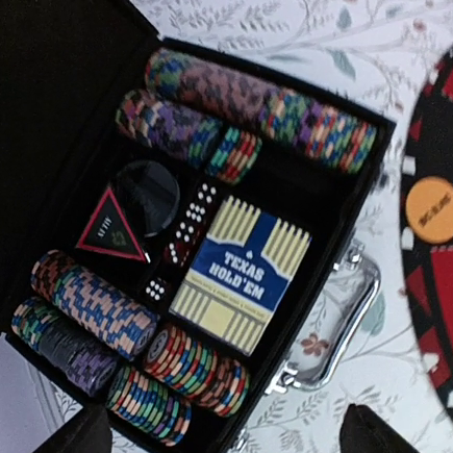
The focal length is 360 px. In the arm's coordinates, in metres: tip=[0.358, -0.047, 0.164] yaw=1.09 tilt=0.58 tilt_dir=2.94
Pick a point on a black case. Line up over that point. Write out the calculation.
Black case: pixel (10, 89)
Spot straight below the gripper: (264, 345)
Error right in the picture ≈ -0.154 m
Error up in the picture ≈ 0.167 m
Picture right, in the arm's axes = (cos(yaw), sin(yaw)) = (cos(1.09), sin(1.09)) = (0.462, 0.887)
Picture up, in the arm's axes = (-sin(yaw), cos(yaw)) = (-0.887, 0.462)
Move = error right · picture right + error up · picture up = -0.154 · (0.462, 0.887) + 0.167 · (-0.887, 0.462) = (-0.219, -0.059) m
New position = tip + move = (0.358, -0.047) + (-0.219, -0.059) = (0.139, -0.106) m
Distance to move = √((-0.219)² + (-0.059)²) = 0.227 m
Lined up before moving (within 0.02 m)? 0.227 ≥ 0.02, so no
